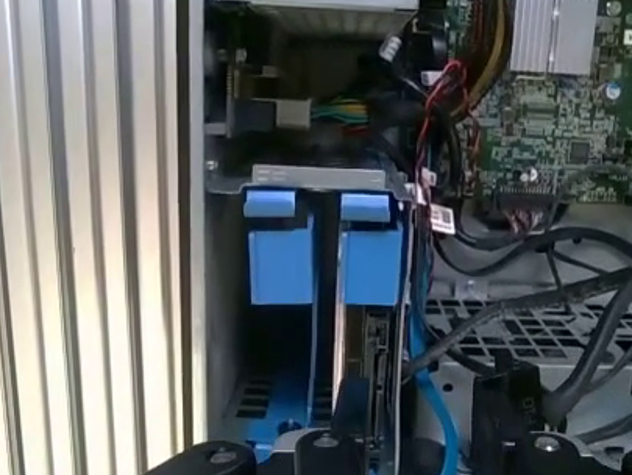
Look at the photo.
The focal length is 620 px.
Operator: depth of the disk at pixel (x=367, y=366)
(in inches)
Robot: Roughly 8.9in.
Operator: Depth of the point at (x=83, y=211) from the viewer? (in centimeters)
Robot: That's 36.7cm.
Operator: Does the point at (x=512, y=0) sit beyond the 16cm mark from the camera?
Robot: yes
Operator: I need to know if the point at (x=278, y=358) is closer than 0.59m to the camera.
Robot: yes
